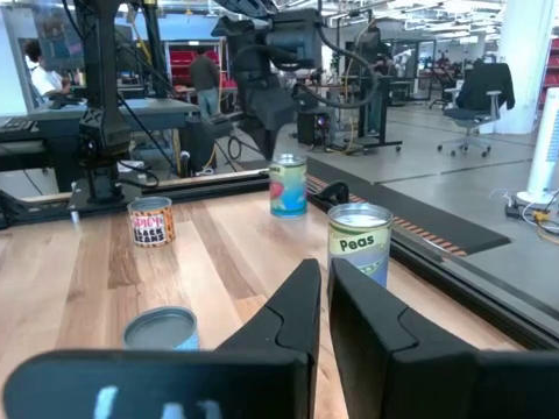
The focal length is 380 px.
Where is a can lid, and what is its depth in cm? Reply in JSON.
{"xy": [366, 215], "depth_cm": 39.6}
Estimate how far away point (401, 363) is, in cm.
5.5
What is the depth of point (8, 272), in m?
0.499
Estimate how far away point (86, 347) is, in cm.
36.2
